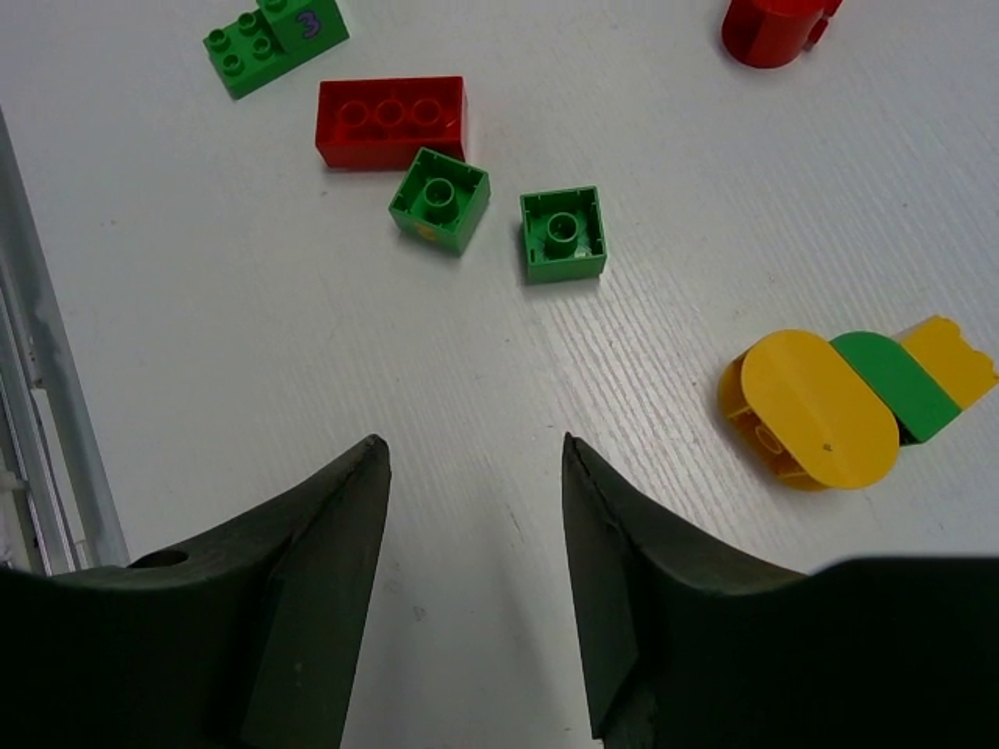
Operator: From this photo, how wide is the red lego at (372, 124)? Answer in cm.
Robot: 3.7
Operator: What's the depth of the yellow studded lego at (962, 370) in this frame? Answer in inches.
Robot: 8.6
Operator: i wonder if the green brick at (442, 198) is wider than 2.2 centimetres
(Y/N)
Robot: Y
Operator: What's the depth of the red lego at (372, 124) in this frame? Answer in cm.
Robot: 26.7
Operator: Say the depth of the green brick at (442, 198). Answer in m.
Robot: 0.266
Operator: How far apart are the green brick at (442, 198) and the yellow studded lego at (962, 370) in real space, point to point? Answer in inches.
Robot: 8.3
